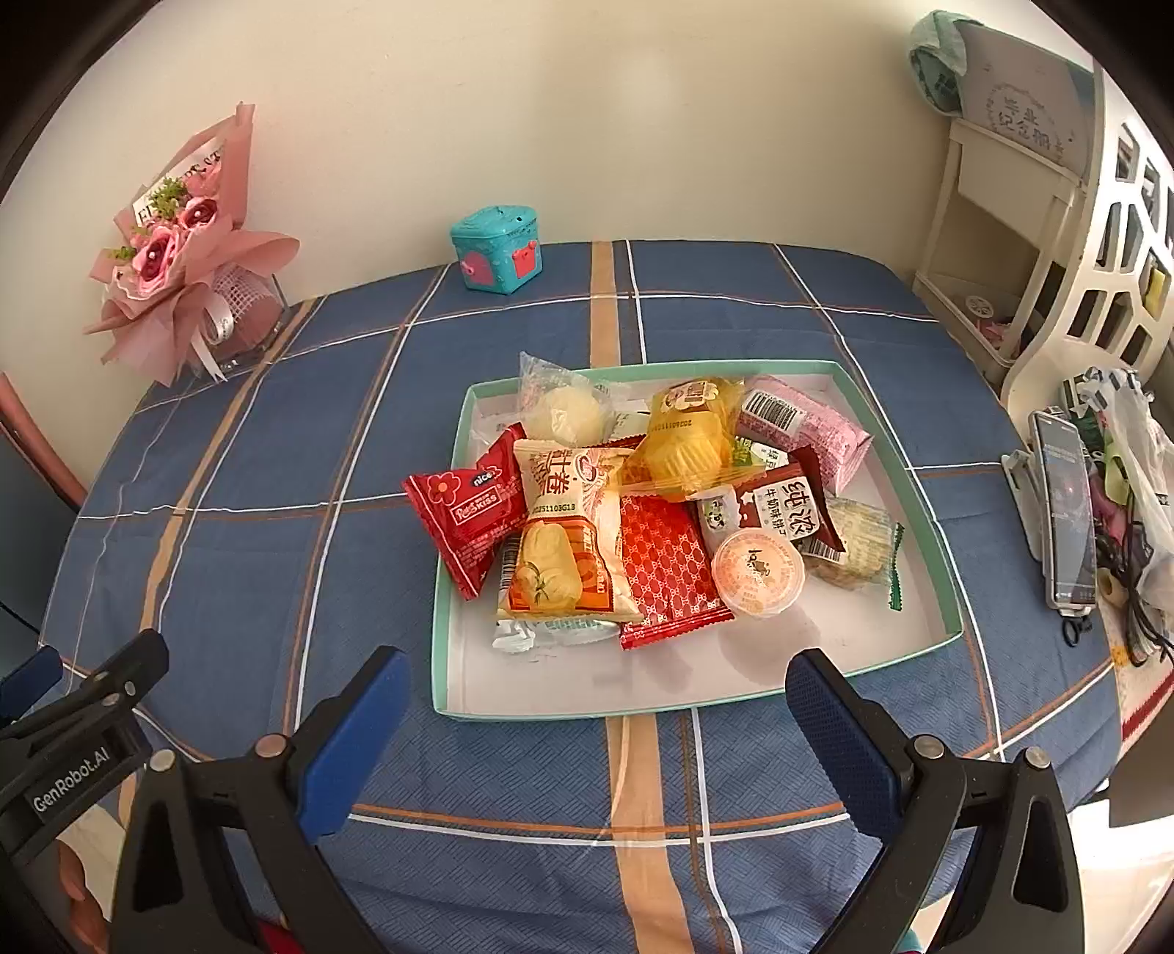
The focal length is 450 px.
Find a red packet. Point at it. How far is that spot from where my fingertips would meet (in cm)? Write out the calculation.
Where the fingertips would meet: at (598, 640), depth ≈ 12.9 cm
Red packet: at (666, 561), depth ≈ 23.3 cm
Ahead = object depth - fingertip depth = 23.3 - 12.9 = 10.4 cm
Right of the fingertips ≈ 3.7 cm
Down from the fingertips ≈ -1.3 cm
Total distance = √(ahead² + right² + down²) = √(10.4² + 3.7² + (-1.3)²) = 11.1 cm
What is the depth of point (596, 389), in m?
0.289
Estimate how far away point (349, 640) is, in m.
0.246
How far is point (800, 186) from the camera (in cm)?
42.8
